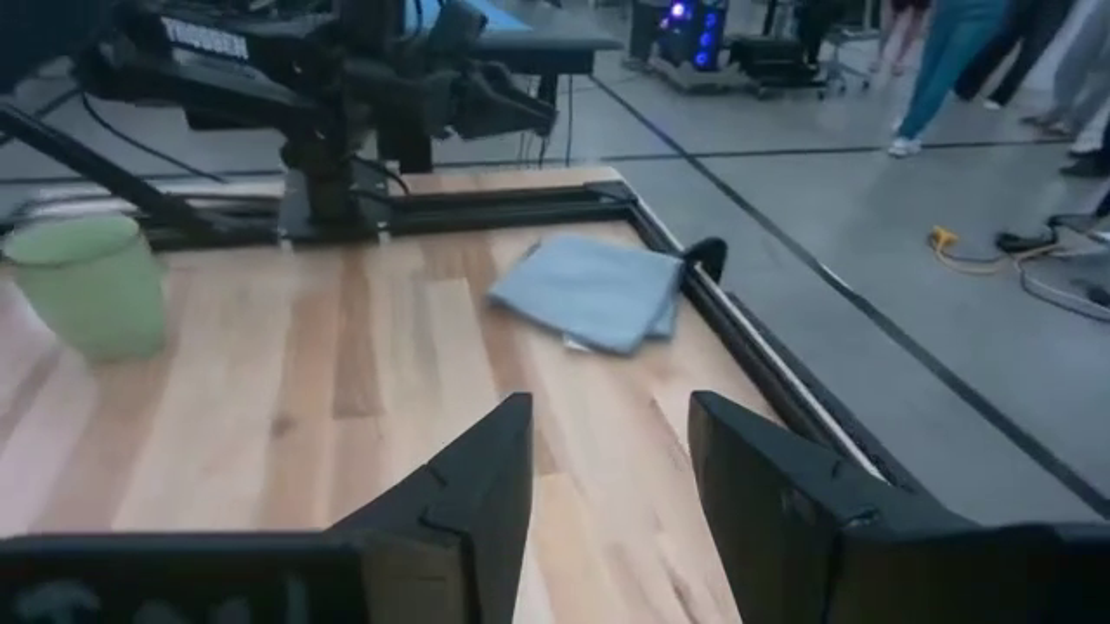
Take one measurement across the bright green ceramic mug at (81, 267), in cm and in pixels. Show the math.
True size ~ 11.7 cm
Opposite edges: (77, 218), (91, 359)
Apparent size = sqrt((91 - 77)**2 + (359 - 218)**2) = 142 px
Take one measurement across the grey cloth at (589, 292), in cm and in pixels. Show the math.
True size ~ 17.6 cm
Opposite edges: (507, 275), (675, 311)
Apparent size = sqrt((675 - 507)**2 + (311 - 275)**2) = 172 px
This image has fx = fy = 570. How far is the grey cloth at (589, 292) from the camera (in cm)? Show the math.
Depth = focal length * true size / apparent size = 570 * 17.6 / 172 = 58.3 cm
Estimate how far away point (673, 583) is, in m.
0.350
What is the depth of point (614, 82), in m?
4.390
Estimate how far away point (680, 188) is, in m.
2.880
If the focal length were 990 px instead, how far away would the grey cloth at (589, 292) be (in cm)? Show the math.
Depth = focal length * true size / apparent size = 990 * 17.6 / 172 = 101.3 cm
